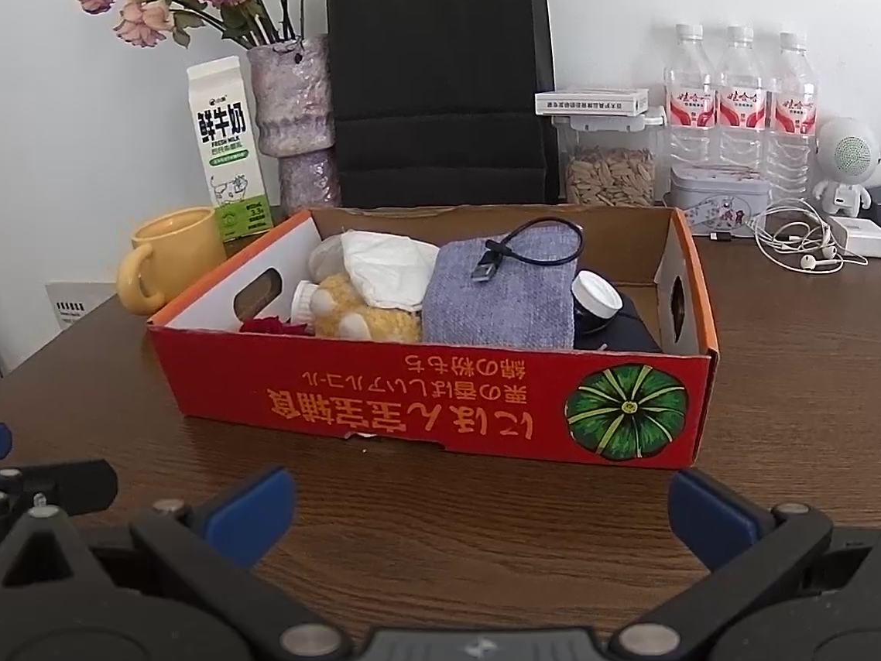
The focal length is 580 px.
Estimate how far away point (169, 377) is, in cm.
33.4
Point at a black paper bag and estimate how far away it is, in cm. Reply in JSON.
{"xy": [440, 36], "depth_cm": 56.6}
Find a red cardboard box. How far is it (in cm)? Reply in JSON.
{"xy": [479, 399], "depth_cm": 28.1}
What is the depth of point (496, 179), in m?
0.626
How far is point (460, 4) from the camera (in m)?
0.543
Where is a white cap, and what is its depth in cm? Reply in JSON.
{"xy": [595, 295], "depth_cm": 30.4}
